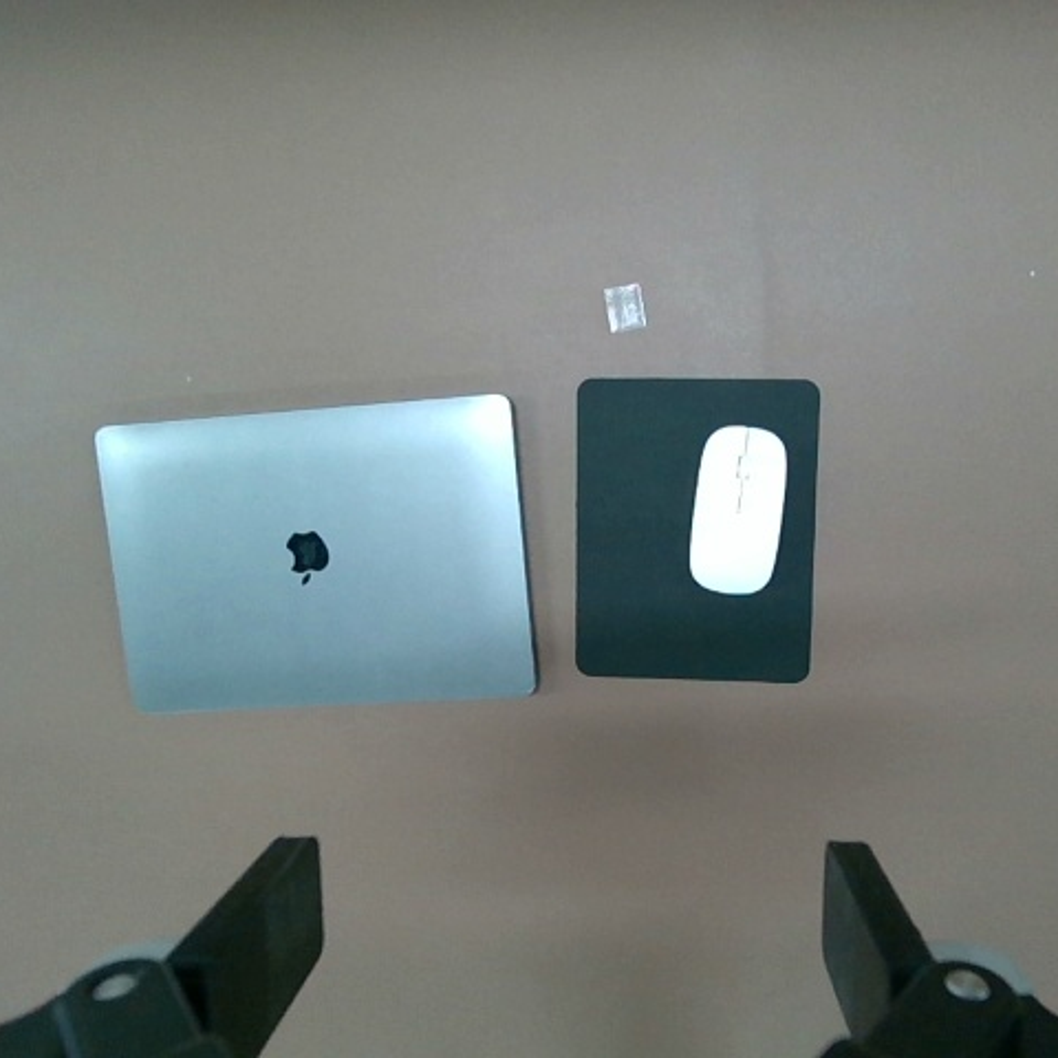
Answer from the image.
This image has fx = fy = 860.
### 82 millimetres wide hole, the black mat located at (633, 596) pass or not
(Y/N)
N

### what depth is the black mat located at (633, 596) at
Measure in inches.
about 23.6 inches

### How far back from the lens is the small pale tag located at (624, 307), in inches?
about 22.7 inches

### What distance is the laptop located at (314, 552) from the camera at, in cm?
about 60.5 centimetres

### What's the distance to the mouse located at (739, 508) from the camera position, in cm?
about 58.6 centimetres

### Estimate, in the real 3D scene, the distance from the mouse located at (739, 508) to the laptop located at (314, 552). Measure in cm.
about 30.1 centimetres

